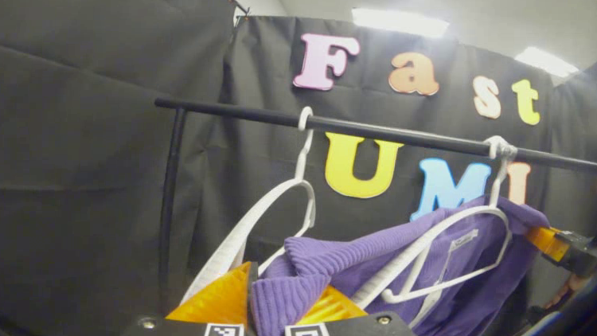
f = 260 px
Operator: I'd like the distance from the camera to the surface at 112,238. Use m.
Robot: 0.661 m.
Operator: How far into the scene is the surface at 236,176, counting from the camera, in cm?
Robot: 102.0 cm.
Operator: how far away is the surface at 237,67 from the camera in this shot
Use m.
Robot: 1.050 m.
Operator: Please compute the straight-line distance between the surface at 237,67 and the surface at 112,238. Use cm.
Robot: 97.0 cm.
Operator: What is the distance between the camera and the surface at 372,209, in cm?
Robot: 101.0 cm.
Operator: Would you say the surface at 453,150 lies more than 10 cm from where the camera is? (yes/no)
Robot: Yes.
